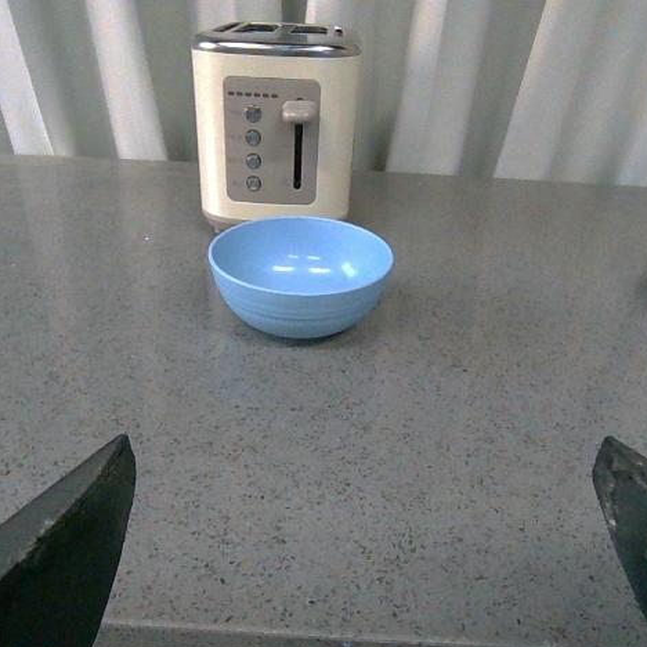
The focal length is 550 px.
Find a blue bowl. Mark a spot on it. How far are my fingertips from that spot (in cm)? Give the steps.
Where the fingertips would meet: at (356, 456), depth: about 10.2 cm
Blue bowl: at (302, 275), depth: about 46.1 cm
Forward = object depth - fingertip depth = 46.1 - 10.2 = 35.9 cm
Right of the fingertips: about -1.4 cm
Down from the fingertips: about -7.5 cm
Total distance = sqrt(forward^2 + right^2 + down^2) = sqrt(35.9^2 + (-1.4)^2 + (-7.5)^2) = 36.7 cm
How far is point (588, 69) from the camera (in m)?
0.717
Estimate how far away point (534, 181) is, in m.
0.782
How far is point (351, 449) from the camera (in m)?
0.310
